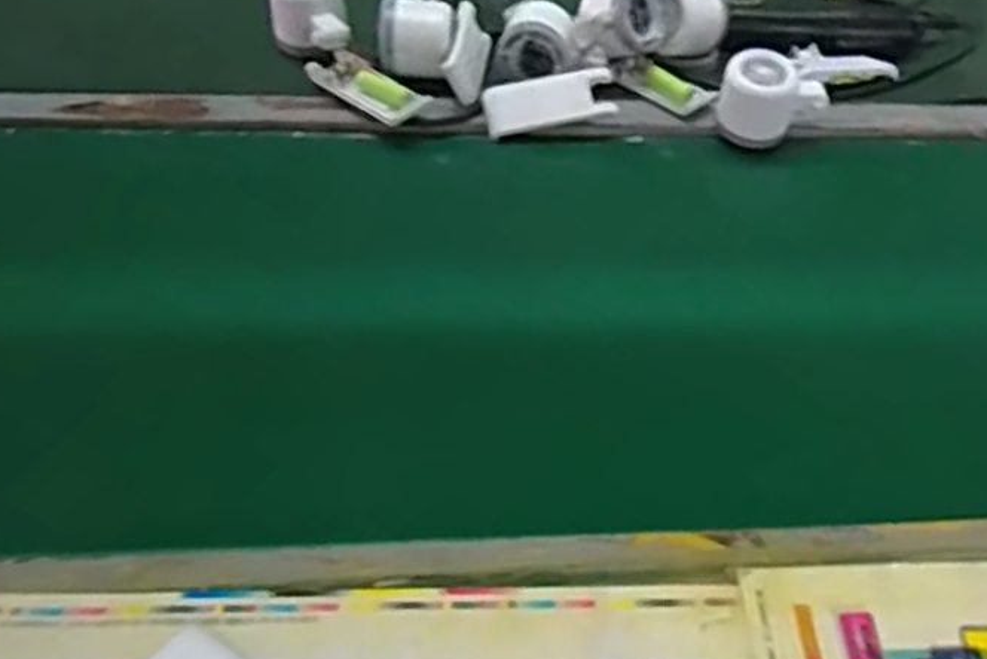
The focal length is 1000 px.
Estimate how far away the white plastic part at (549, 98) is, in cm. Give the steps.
Opposite edges: (482, 107), (613, 80)
Real span ≈ 10.7 cm
Span in the image = √((613 − 482)² + (107 − 80)²) = 134 px
Distance from the camera = focal length × real span / span in the image = 1000 × 10.7 / 134 = 79.9 cm
